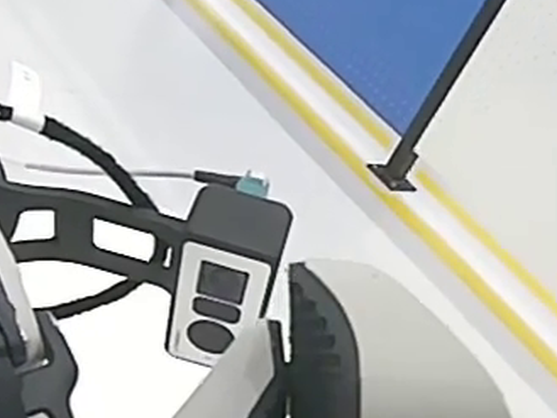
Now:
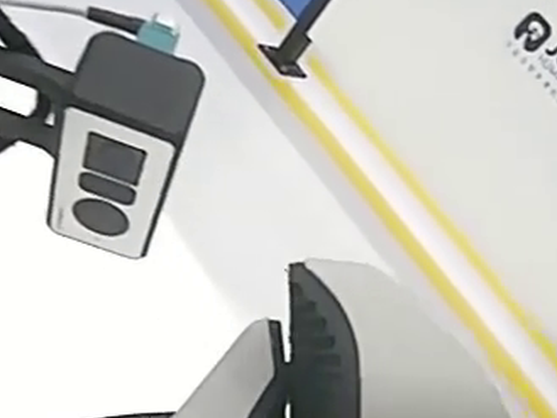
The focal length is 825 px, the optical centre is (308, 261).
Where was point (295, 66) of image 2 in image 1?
[404, 181]
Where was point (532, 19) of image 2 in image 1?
out of view
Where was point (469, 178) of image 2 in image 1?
out of view
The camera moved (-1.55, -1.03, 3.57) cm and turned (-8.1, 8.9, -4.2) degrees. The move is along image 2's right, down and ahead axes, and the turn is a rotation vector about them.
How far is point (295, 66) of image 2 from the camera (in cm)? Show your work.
Same point in image 1: (404, 181)
Lens distortion: small
With the camera's turn undone = (404, 181) rotated by (8.1, -8.9, 4.2) degrees = (286, 64)
Disparity in x = 286 - 295 = -9 px, too small to triangulate
Depth by eye ~ 200.9 cm
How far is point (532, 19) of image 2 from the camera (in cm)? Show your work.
Same point in image 1: out of view, so can't triangulate
Depth by eye ~ 178.1 cm
